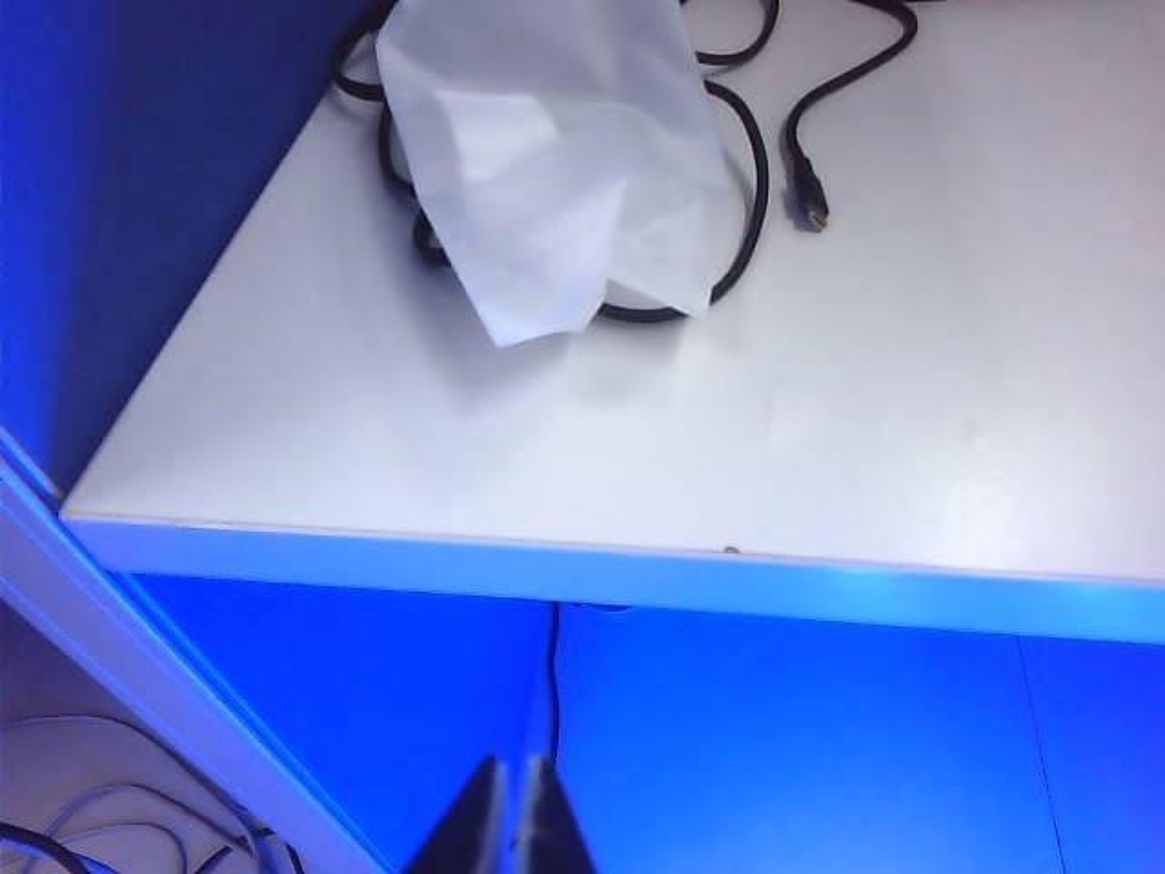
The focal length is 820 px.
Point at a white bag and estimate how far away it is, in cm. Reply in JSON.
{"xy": [548, 164], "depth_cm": 23.7}
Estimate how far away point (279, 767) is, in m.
0.353
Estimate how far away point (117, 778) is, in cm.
102.0
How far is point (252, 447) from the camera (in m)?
0.226
